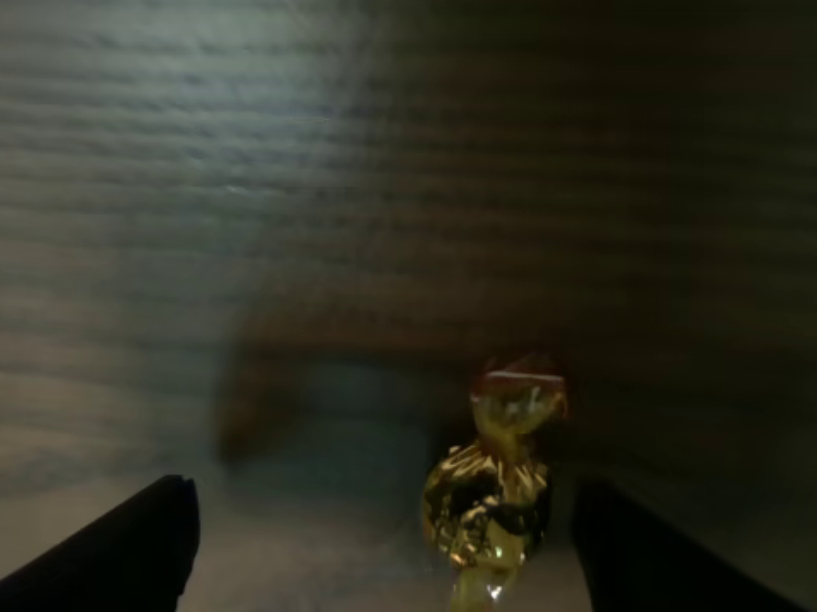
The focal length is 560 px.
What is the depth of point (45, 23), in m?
0.079
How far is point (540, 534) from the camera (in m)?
0.093
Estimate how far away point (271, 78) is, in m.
0.080
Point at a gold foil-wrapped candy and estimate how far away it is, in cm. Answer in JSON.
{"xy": [495, 484], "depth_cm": 9.1}
